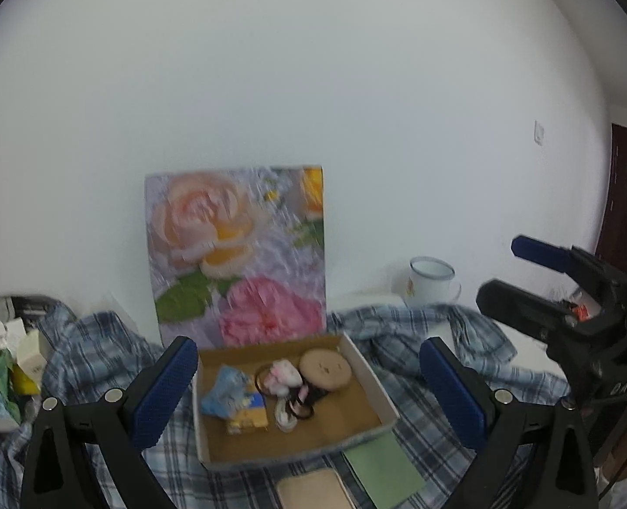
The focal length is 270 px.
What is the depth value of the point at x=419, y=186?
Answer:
Approximately 58.0 centimeters
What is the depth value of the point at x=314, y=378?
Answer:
Approximately 34.2 centimeters
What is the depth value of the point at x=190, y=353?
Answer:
Approximately 9.7 centimeters
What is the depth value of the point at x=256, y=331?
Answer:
Approximately 43.2 centimeters
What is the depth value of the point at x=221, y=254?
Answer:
Approximately 40.4 centimeters
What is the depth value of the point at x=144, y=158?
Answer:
Approximately 36.2 centimeters
